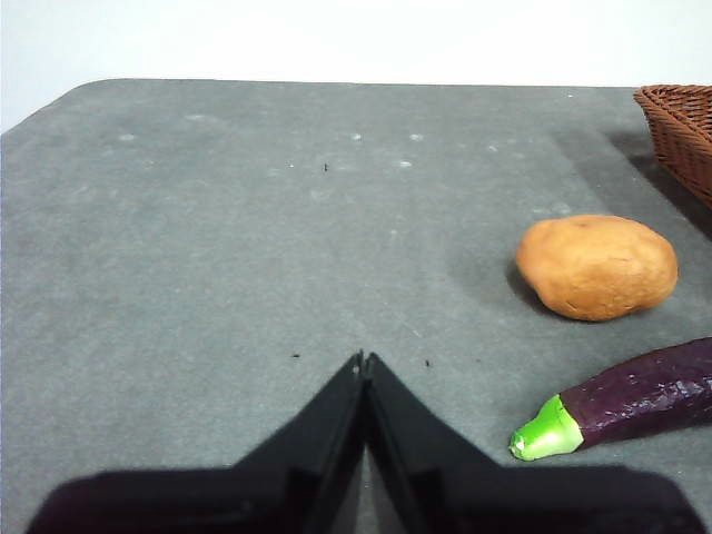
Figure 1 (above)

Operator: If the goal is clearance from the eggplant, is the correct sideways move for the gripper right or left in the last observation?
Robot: Left.
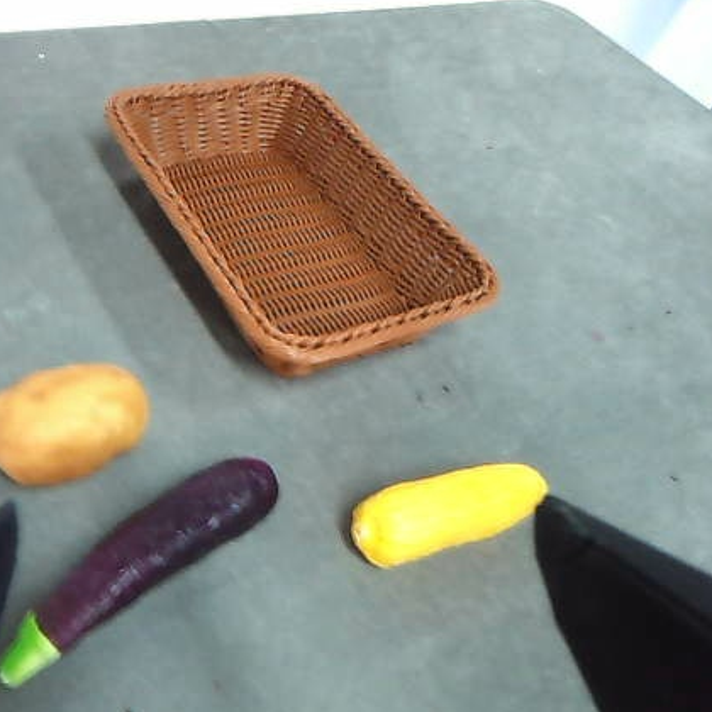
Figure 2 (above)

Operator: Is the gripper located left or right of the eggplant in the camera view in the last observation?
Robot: Right.
